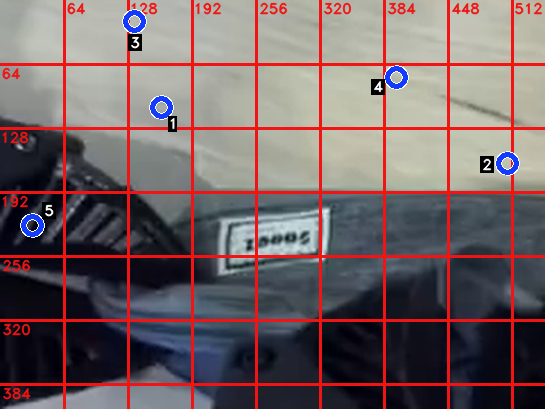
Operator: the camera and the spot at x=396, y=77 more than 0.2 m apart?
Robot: yes
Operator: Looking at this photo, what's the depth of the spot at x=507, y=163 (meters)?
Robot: 0.295
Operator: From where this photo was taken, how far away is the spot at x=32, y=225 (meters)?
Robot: 0.256
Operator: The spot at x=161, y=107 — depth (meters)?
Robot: 0.333
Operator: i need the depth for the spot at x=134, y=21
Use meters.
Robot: 0.338
